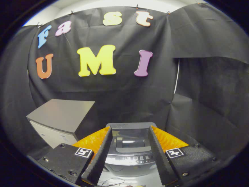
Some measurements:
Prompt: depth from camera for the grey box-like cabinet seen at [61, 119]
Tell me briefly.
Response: 12.8 inches, roughly.

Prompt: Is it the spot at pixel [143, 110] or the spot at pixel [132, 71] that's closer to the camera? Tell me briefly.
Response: It's the spot at pixel [132, 71].

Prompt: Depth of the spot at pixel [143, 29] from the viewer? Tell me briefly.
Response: The camera is 25.0 inches from the spot at pixel [143, 29].

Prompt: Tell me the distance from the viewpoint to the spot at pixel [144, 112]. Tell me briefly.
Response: Looks like 40.6 inches.

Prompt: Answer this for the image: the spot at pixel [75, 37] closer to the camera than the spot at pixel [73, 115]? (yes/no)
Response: No.

